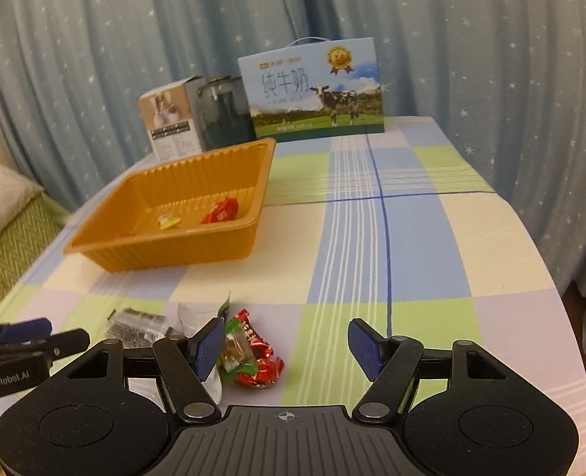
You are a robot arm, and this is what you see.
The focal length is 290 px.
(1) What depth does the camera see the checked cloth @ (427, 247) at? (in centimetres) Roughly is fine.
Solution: 28 centimeters
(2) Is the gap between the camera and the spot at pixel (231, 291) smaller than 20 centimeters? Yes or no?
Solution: no
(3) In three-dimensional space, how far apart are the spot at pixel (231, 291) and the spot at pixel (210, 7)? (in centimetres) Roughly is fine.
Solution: 81 centimeters
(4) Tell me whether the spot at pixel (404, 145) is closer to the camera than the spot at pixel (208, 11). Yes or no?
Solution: yes
